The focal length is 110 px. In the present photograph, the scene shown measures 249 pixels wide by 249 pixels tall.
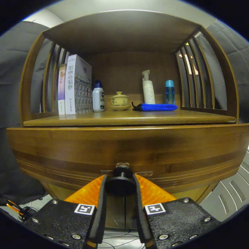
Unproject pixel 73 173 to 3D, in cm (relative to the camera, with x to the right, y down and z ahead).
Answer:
(-8.7, 9.6, 16.3)

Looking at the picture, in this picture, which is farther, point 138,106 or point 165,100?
point 165,100

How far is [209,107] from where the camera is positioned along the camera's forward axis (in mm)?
284

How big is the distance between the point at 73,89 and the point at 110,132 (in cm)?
25.1

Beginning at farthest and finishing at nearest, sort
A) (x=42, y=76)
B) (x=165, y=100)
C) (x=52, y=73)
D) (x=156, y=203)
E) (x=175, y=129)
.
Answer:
(x=165, y=100), (x=52, y=73), (x=42, y=76), (x=175, y=129), (x=156, y=203)

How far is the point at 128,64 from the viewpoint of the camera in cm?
49.1

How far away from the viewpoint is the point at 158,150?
0.522ft

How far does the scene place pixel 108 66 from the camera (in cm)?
49.5

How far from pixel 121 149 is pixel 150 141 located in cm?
4.3

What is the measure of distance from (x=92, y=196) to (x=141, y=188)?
2.14 inches

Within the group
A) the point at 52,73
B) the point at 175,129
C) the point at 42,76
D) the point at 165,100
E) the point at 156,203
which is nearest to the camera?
the point at 156,203

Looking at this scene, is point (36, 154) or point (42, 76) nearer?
point (36, 154)

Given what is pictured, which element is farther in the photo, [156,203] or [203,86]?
[203,86]

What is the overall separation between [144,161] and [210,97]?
30.9 cm

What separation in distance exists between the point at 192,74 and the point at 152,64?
8.87 inches

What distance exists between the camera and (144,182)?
119 mm

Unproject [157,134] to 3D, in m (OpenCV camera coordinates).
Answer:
(0.047, 0.016, 0.158)

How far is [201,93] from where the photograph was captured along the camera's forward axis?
0.315 metres

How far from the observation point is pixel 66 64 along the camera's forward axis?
1.119 ft

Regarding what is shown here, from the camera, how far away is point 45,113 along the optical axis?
307 millimetres

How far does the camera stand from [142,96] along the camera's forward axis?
514 mm

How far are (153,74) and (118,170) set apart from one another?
51.9 centimetres

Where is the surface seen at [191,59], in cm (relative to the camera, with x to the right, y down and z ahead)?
(27.0, -30.1, 31.6)
